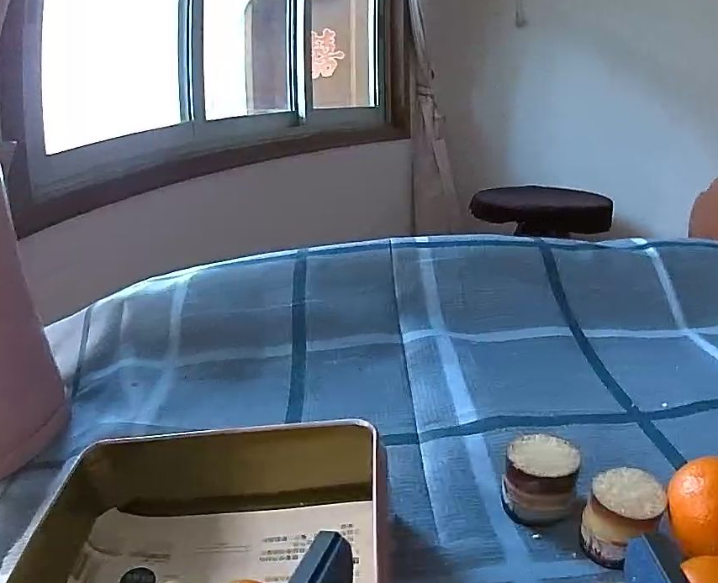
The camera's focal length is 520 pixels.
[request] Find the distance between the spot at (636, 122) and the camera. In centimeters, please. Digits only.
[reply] 215.7
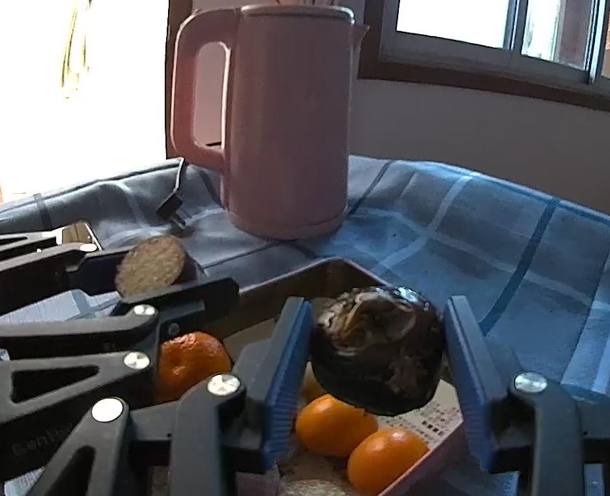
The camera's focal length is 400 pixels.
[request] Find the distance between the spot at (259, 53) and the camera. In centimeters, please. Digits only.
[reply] 33.6
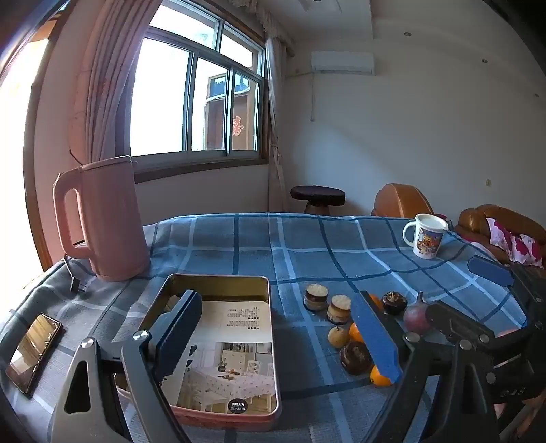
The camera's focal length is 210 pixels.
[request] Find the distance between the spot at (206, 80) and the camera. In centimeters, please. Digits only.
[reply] 135.5
